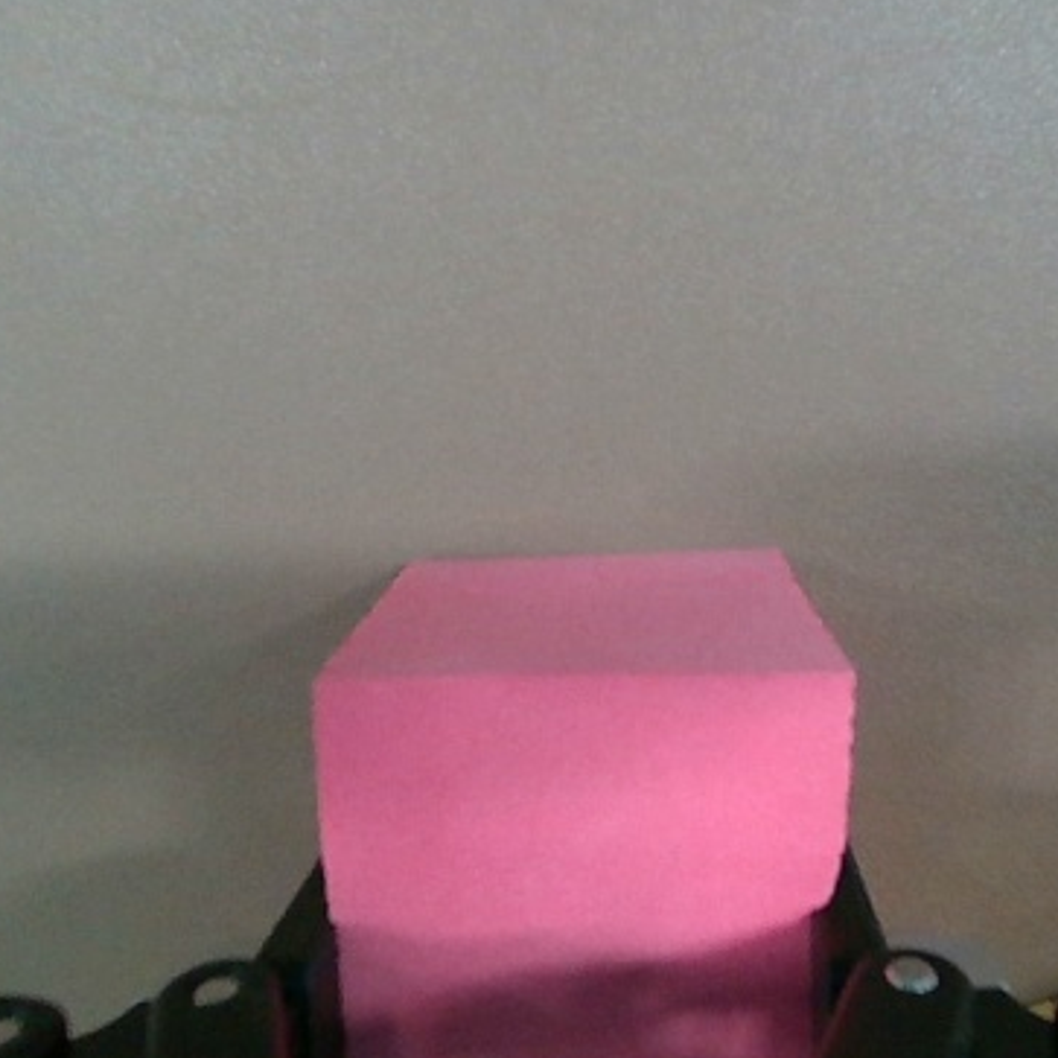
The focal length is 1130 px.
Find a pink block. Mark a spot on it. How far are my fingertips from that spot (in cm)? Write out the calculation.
Where the fingertips would meet: pixel (590, 864), depth ≈ 16.4 cm
Pink block: pixel (584, 762), depth ≈ 11.9 cm
Ahead = object depth - fingertip depth = 11.9 - 16.4 = -4.5 cm
Right of the fingertips ≈ 0.2 cm
Down from the fingertips ≈ -2.7 cm
Straight-line distance = sqrt(ahead^2 + right^2 + down^2) = sqrt((-4.5)^2 + 0.2^2 + (-2.7)^2) = 5.3 cm
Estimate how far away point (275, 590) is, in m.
0.183
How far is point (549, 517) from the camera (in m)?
0.181
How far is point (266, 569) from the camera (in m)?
0.183
